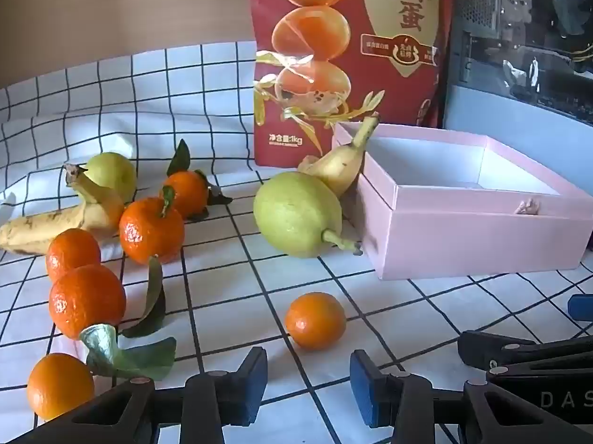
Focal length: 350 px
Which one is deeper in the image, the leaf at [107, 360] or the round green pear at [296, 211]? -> The round green pear.
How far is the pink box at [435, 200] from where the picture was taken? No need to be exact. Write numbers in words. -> Twenty centimetres.
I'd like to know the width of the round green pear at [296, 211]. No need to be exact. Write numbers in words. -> Five centimetres.
